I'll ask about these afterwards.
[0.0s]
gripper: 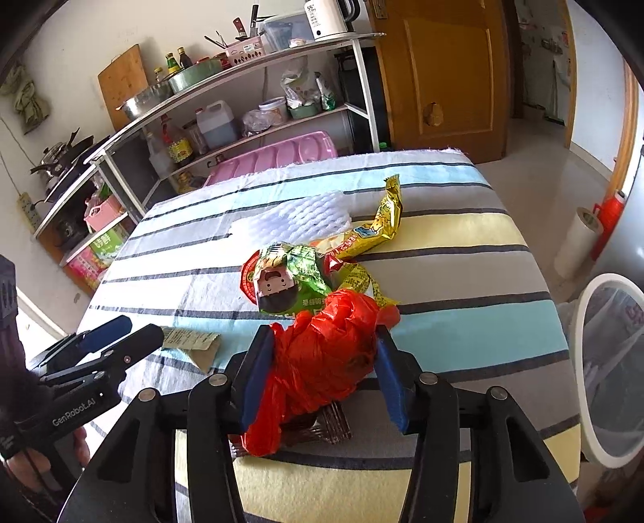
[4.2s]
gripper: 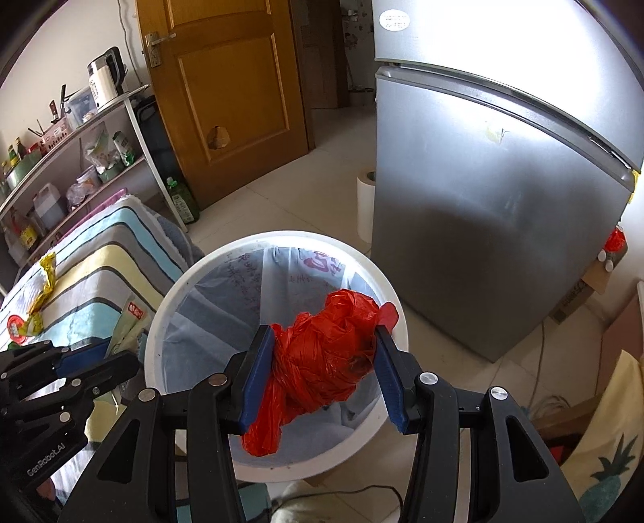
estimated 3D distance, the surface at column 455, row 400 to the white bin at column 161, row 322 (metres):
0.251
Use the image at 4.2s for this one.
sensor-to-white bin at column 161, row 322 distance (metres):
0.210
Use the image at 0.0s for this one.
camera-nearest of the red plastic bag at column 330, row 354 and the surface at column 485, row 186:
red plastic bag at column 330, row 354
